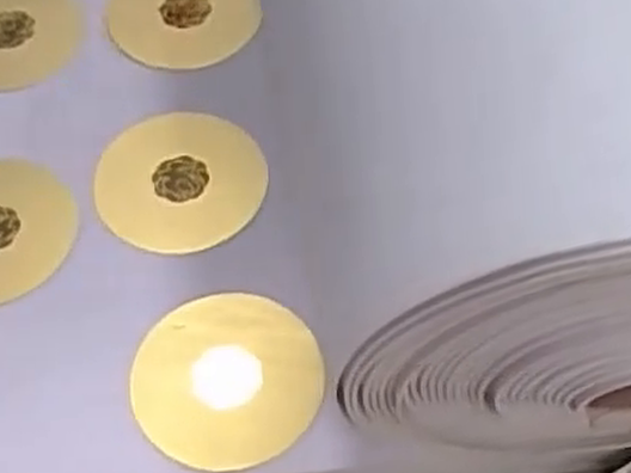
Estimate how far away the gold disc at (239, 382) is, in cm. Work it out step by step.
Edges: (128, 382), (325, 382)
True size ≈ 6.3 cm
Apparent size = 325 - 128 = 197 px
Focal length ≈ 960 px
Distance = focal length * true size / apparent size = 960 * 6.3 / 197 = 30.7 cm
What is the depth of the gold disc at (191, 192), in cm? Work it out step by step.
Edges: (92, 183), (268, 183)
True size ≈ 6.2 cm
Apparent size = 268 - 92 = 176 px
Distance = focal length * true size / apparent size = 960 * 6.2 / 176 = 33.8 cm
